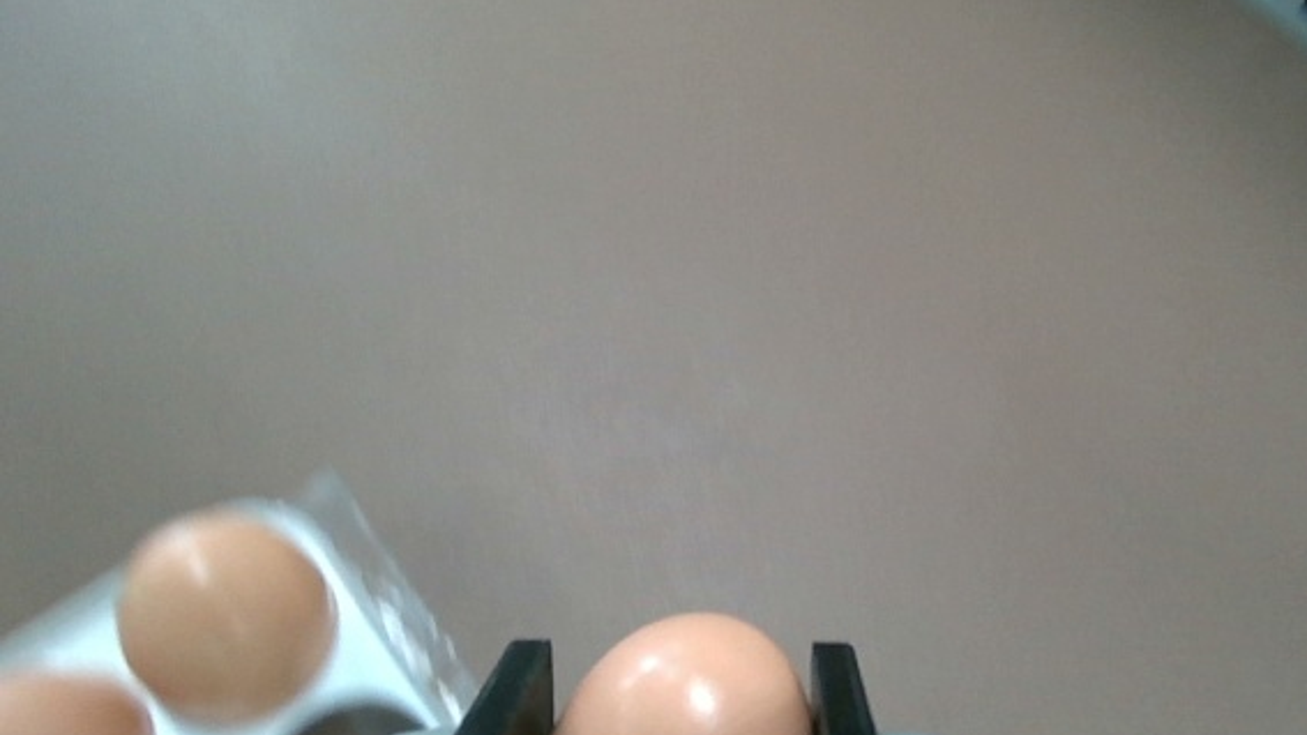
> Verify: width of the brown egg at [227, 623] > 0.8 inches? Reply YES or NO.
YES
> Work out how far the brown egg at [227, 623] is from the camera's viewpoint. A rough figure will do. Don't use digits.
Seven inches
